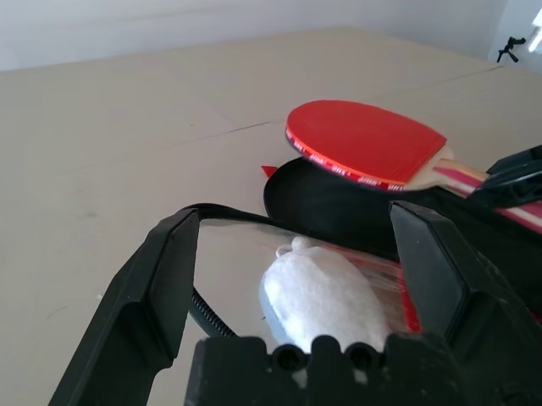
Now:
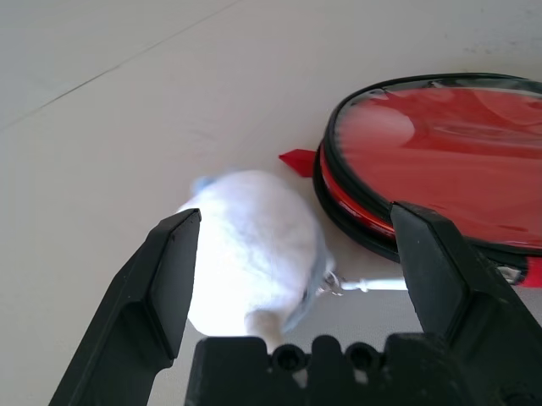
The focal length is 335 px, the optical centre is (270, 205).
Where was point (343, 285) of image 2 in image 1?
hidden
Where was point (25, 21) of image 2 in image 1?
[216, 77]
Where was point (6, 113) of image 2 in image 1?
[202, 142]
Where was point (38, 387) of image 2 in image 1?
hidden
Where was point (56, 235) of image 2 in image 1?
[240, 242]
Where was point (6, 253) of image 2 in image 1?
[205, 243]
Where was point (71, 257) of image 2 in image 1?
[252, 261]
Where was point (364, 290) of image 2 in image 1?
hidden
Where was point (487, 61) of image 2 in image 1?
out of view
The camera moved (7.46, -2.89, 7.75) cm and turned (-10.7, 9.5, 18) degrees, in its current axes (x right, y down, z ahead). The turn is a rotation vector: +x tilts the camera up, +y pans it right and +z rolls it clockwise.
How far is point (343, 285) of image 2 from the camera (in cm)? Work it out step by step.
Same point in image 1: hidden, so can't triangulate
Estimated depth ≈ 19.2 cm
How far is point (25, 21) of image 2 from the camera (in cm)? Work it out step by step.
Same point in image 1: (216, 77)
Lens distortion: small
Without the rotation = (216, 77) rotated by (10.7, -9.5, -18) degrees = (95, 27)
Parallax in x = 95 − 25 = 70 px
Pixels from centre = 95 − 270 = -175 px
Depth = (focal length × move right − pixels from centre × move ahead) ÷ parallax = (335 × 7.46 − (-175) × 7.75) ÷ 70 = (2499.1 − (-1356.25)) ÷ 70 = 3855.35 ÷ 70 = 55.1 cm
